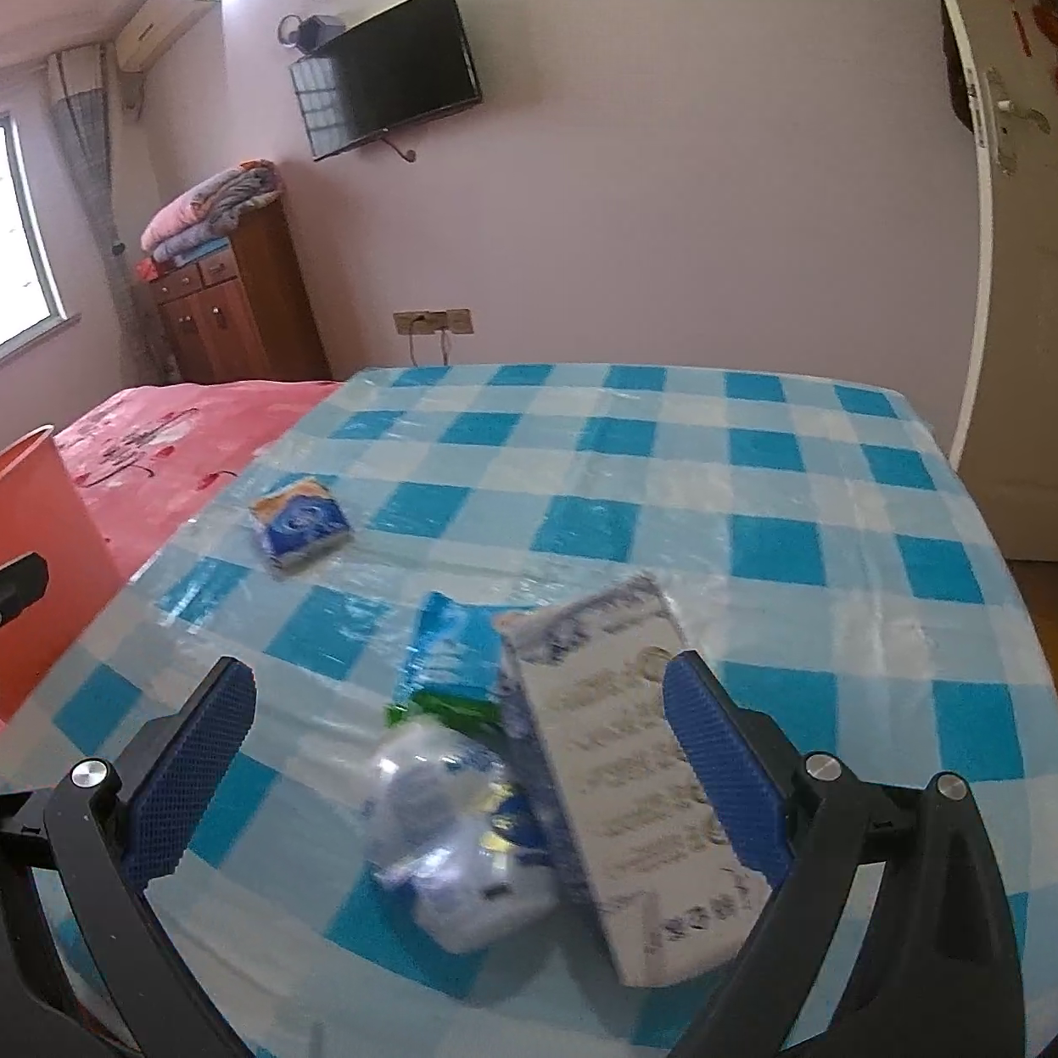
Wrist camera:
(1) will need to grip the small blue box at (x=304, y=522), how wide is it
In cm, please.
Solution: The small blue box at (x=304, y=522): about 6.1 cm.
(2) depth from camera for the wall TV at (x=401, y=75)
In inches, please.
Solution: About 45.0 in from the camera.
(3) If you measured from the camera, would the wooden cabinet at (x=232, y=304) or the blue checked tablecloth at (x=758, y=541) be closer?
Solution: the blue checked tablecloth
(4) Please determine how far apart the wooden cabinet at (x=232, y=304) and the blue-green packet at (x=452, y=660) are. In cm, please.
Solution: Around 216.1 cm, point to point.
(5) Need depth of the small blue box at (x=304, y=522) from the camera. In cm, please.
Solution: 33.2 cm from the camera.
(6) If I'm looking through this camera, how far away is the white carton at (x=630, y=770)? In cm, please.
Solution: Maybe 13.8 cm.
